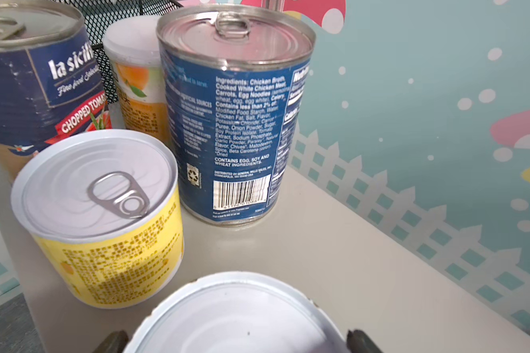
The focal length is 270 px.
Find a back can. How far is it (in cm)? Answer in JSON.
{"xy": [132, 69], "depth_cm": 18.4}
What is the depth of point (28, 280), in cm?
15.9
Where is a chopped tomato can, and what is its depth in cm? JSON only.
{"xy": [13, 85], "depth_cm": 13.1}
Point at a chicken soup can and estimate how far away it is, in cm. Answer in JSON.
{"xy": [232, 123], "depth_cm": 13.5}
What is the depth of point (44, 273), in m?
0.162
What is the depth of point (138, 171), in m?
0.139
